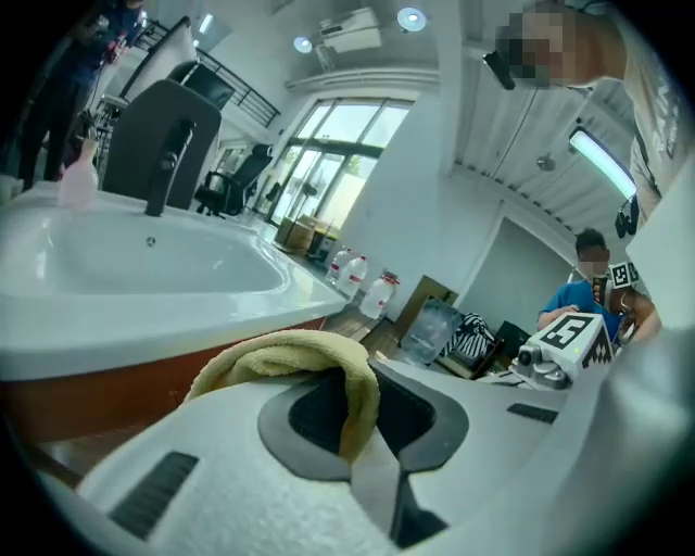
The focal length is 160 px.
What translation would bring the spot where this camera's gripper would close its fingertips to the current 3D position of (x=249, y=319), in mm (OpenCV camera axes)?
(-110, -12, 35)

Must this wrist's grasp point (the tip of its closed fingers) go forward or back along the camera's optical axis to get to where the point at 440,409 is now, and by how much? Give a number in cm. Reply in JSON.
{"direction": "back", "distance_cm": 6.2}

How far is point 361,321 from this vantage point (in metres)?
1.720

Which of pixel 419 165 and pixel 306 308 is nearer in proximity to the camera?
pixel 306 308

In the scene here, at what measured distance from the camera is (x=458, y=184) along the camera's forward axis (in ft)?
7.192

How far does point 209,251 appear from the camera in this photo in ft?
0.892

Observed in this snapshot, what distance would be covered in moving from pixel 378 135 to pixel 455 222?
2625 millimetres

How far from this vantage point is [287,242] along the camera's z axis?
2.606m

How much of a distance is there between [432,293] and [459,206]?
1456 mm

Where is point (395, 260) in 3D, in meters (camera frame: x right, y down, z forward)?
(0.705, -0.294, 2.621)

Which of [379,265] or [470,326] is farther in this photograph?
[379,265]

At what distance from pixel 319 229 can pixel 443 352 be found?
9.403 ft

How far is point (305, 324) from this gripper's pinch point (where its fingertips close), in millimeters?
190

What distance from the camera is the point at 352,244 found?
2.898 meters

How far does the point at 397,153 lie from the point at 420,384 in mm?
3518

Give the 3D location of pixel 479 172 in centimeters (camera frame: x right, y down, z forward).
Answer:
(202.5, -169.7, 196.3)

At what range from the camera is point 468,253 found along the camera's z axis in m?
2.198

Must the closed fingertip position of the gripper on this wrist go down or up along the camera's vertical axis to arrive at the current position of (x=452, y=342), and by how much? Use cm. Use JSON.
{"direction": "down", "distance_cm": 84.8}

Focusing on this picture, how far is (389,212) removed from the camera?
265.0 centimetres

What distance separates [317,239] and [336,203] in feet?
3.436

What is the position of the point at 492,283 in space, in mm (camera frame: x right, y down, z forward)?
(2148, 91, 2079)

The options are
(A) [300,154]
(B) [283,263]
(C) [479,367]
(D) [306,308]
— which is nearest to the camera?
(D) [306,308]

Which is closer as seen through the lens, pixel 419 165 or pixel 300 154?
pixel 419 165

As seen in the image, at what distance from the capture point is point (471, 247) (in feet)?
7.133

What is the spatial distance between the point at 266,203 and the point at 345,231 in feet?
9.199

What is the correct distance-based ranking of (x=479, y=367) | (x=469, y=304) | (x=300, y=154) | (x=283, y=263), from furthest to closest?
(x=300, y=154) > (x=469, y=304) > (x=479, y=367) > (x=283, y=263)

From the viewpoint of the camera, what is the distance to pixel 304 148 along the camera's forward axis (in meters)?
3.638
